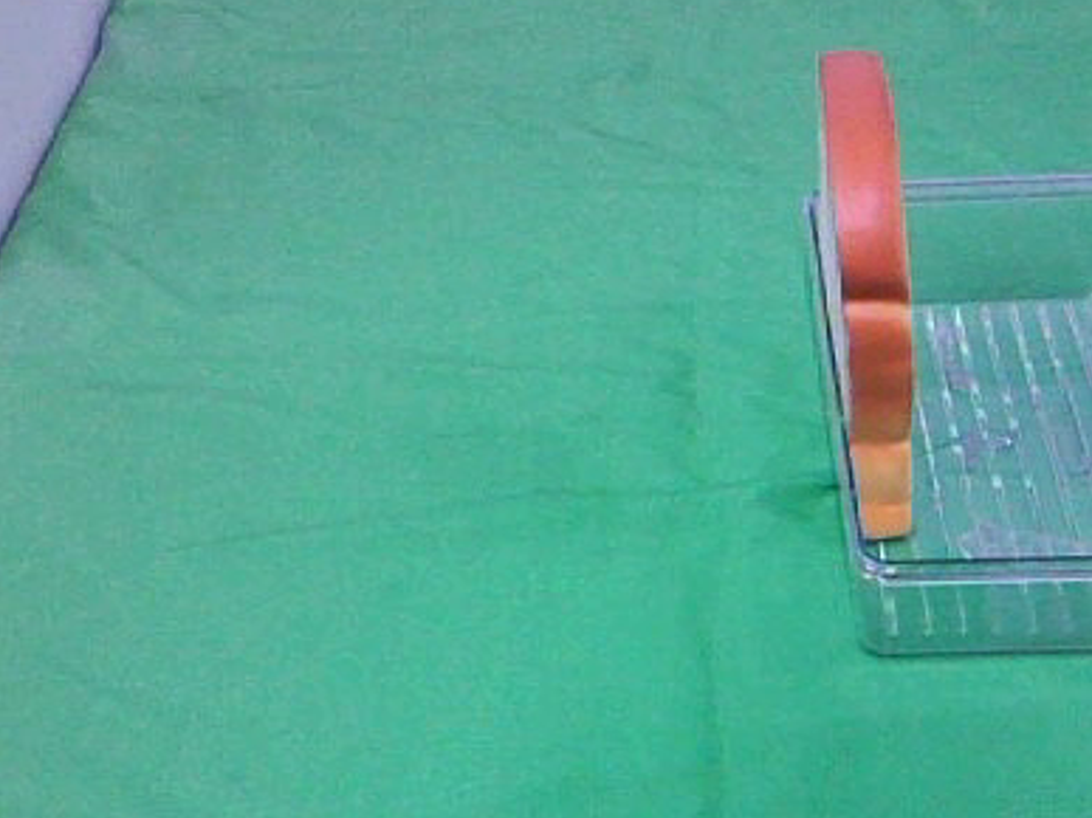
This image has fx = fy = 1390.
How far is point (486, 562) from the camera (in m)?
0.476
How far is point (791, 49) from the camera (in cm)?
68.4
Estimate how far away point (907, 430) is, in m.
0.434
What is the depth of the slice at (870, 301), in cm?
43.3
